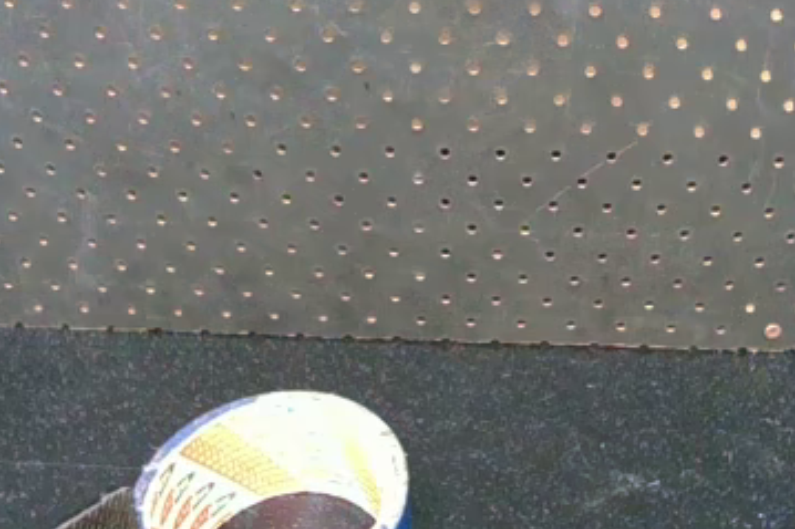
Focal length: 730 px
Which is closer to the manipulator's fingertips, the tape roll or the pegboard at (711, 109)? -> The tape roll
